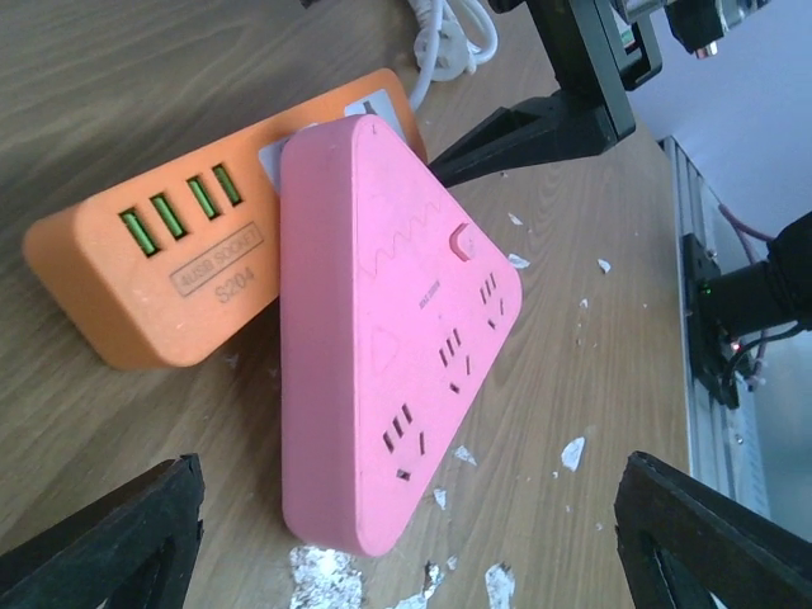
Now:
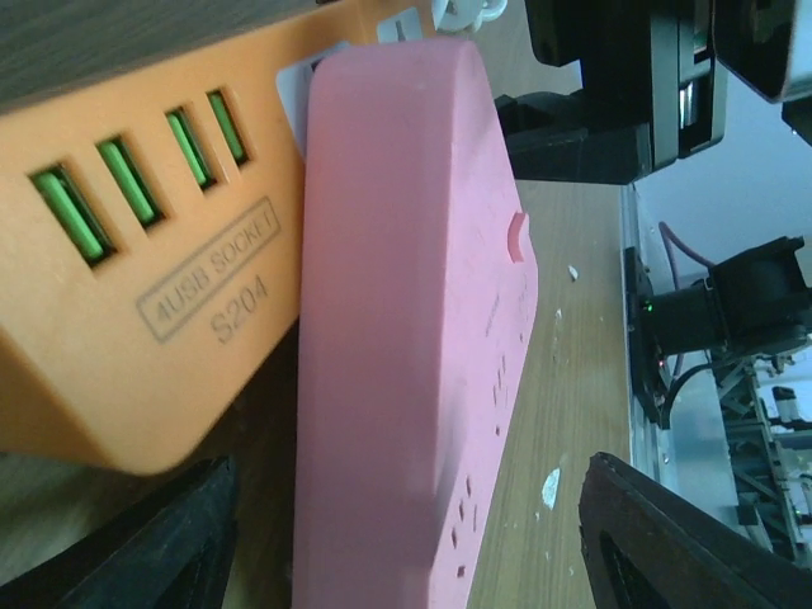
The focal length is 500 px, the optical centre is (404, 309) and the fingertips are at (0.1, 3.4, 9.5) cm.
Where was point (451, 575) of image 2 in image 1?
[387, 473]
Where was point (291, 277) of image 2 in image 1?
[272, 269]
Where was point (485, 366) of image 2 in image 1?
[423, 331]
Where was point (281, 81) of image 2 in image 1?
[262, 155]
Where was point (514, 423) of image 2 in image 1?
[525, 395]
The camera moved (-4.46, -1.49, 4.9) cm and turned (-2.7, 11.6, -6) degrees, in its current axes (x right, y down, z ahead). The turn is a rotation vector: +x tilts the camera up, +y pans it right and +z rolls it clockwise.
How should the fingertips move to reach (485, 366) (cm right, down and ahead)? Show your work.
In image 1: (423, 331)
Lens distortion: small
Corrected for the turn = (423, 331) rotated by (2.7, -11.6, 6) degrees = (320, 304)
Disparity in x = 320 − 485 = -165 px
Pixels from centre = 320 − 404 = -84 px
Depth = (focal length × move right − pixels from centre × move ahead) / disparity = (500 × (-4.46) − (-84) × 4.9) / (-165) = (-2230 − (-411.6)) / (-165) = -1818.4 / (-165) = 11.0 cm
Right of the camera = (x − centre x) × depth / focal length = (485 − 404) × 11.0 / 500 = 1.8 cm
Down from the camera = (y − centre y) × depth / focal length = (366 − 309) × 11.0 / 500 = 1.3 cm
Offset = (right, down, depth) − fingertips = (1.8, 1.3, 11.0) − (0.1, 3.4, 9.5) = (1.7, -2.1, 1.5) cm
Would closing now pinch that exact spot? no
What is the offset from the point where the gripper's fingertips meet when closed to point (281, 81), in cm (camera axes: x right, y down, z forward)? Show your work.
In image 1: (262, 155)
Lens distortion: small
Corrected for the turn = (262, 155) rotated by (2.7, -11.6, 6) degrees = (161, 94)
Disparity in x = 161 − 281 = -120 px
Pixels from centre = 161 − 404 = -243 px
Depth = (focal length × move right − pixels from centre × move ahead) / disparity = (500 × (-4.46) − (-243) × 4.9) / (-120) = (-2230 − (-1190.7)) / (-120) = -1039.3 / (-120) = 8.7 cm
Right of the camera = (x − centre x) × depth / focal length = (281 − 404) × 8.7 / 500 = -2.1 cm
Down from the camera = (y − centre y) × depth / focal length = (81 − 309) × 8.7 / 500 = -4.0 cm
Offset = (right, down, depth) − fingertips = (-2.1, -4.0, 8.7) − (0.1, 3.4, 9.5) = (-2.2, -7.4, -0.8) cm
Would closing now pinch that exact spot? no
